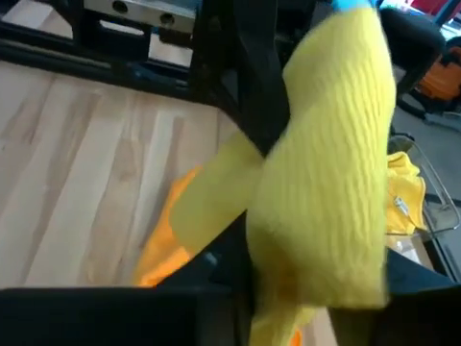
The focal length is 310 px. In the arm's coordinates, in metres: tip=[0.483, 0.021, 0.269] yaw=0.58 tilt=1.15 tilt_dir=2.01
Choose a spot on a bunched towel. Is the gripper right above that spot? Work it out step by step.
Bunched towel: at (330, 173)
Going straight down, the gripper lands at: (292, 223)
Error right in the picture: about -0.007 m (as if seen from straight overhead; perspective puts the point's pixel right of the landing spot)
Error up in the picture: about -0.014 m (as if seen from straight overhead; perspective puts the point's pixel above the landing spot)
Picture right, in the arm's axes = (cos(yaw), sin(yaw)) = (cos(0.58), sin(0.58)) = (0.836, 0.548)
Picture up, in the arm's axes = (-sin(yaw), cos(yaw)) = (-0.548, 0.836)
Move = error right * picture right + error up * picture up = -0.007 * (0.836, 0.548) + (-0.014) * (-0.548, 0.836) = (0.002, -0.016) m
Goal = tip + move = (0.483, 0.021) + (0.002, -0.016) = (0.485, 0.005) m
Length of the move = sqrt(0.002^2 + (-0.016)^2) = 0.016 m
Lined up (within 0.02 m)? 0.016 < 0.02, so yes
